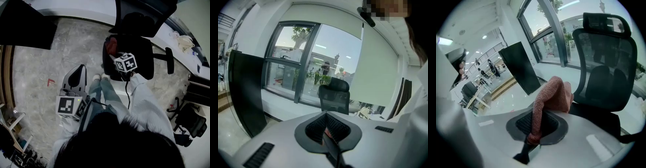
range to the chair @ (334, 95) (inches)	29
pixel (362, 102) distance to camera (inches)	52
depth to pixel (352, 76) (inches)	36
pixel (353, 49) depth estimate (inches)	32
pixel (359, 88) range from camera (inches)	36
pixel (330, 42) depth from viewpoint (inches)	32
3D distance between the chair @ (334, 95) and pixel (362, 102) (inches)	47
